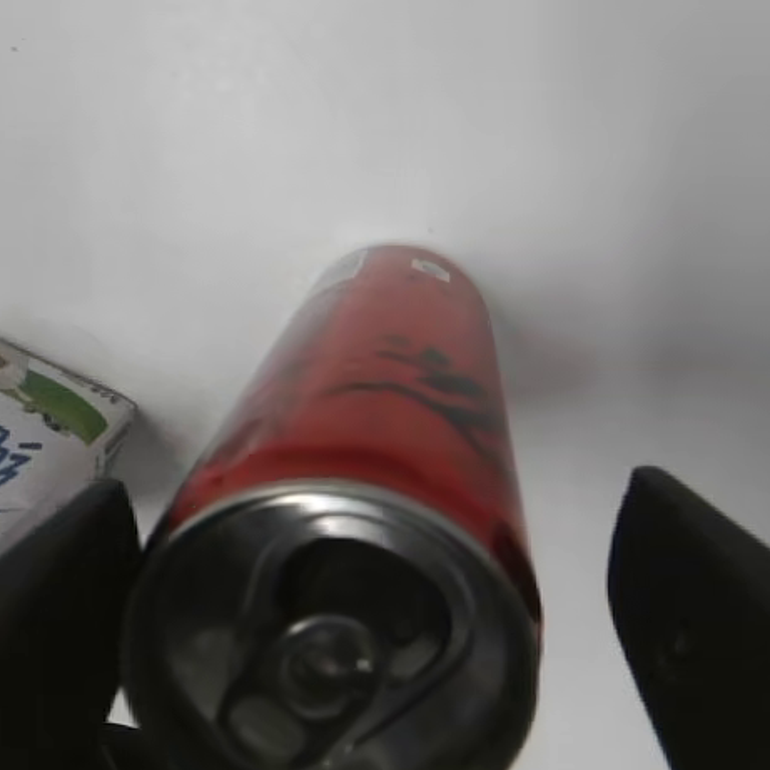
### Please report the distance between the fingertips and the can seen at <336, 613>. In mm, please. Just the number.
23

